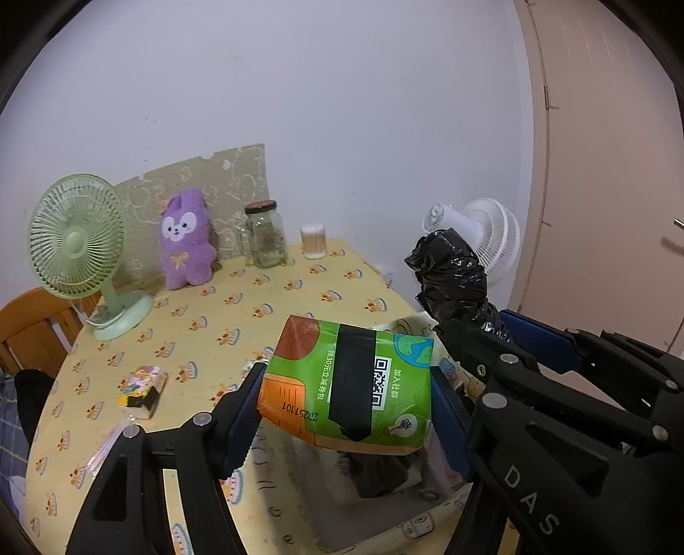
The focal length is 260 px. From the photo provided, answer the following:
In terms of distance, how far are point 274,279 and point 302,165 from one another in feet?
1.002

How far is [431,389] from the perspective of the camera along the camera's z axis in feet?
0.329

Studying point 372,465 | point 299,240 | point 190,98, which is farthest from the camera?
point 299,240

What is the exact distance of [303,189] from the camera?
622mm

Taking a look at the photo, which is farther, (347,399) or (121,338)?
(121,338)

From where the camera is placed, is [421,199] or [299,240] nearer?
[299,240]

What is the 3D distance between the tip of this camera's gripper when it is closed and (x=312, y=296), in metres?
0.325

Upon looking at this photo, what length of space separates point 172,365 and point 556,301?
1.274 meters

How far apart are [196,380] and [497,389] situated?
1.114ft

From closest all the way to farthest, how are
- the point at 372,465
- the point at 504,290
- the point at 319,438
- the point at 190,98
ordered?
the point at 319,438 → the point at 372,465 → the point at 190,98 → the point at 504,290

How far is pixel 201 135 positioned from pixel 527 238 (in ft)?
4.095

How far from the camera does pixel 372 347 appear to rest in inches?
4.47

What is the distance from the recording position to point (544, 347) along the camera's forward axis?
99mm

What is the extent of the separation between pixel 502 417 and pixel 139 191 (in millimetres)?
732

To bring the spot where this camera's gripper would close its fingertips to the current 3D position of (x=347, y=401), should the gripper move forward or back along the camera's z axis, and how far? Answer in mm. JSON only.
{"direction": "back", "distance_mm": 30}

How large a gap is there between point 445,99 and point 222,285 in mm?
824

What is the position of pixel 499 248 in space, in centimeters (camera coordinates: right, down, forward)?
(39.0, -12.8, 57.8)

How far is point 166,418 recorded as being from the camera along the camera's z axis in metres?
0.237

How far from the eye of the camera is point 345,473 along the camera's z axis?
0.165m

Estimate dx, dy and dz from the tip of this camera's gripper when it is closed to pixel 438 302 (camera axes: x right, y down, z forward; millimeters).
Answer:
(51, -32, 6)

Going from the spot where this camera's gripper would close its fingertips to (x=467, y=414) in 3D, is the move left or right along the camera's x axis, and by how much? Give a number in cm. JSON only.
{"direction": "right", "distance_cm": 4.1}

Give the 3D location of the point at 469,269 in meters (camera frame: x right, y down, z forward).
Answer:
(0.064, -0.015, 0.125)

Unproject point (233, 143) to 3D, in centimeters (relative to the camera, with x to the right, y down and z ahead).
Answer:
(-26.2, -36.5, 50.0)

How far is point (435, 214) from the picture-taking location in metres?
0.641

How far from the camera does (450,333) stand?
4.79 inches

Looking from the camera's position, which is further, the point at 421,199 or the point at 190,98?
the point at 421,199

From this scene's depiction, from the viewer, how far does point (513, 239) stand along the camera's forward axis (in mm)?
568
